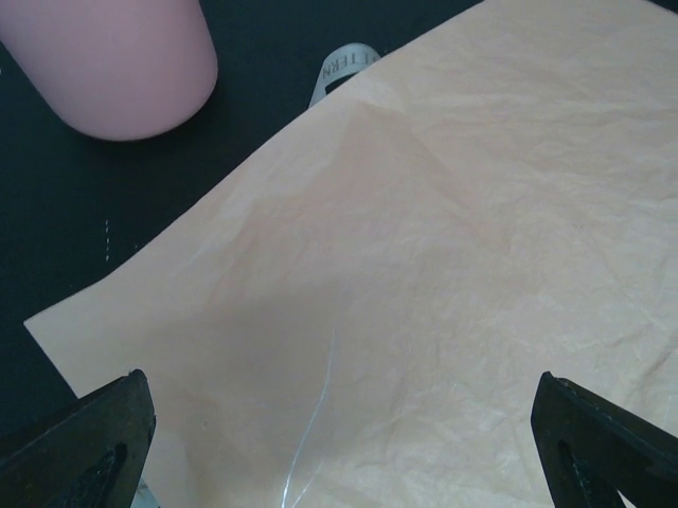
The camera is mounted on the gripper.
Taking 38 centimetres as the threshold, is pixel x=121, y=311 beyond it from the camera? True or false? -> False
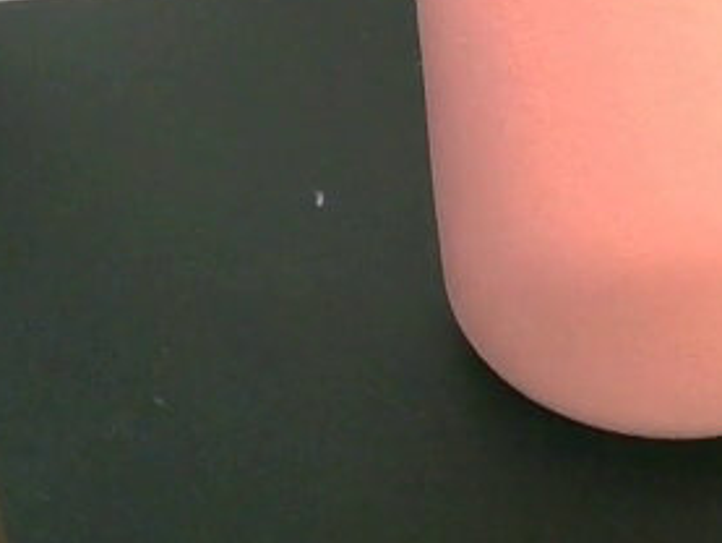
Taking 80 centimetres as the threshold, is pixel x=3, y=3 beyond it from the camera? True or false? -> False
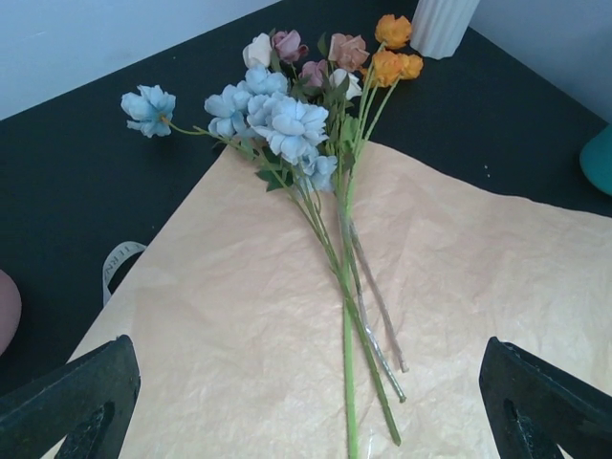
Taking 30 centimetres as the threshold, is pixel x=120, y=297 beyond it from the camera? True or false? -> True
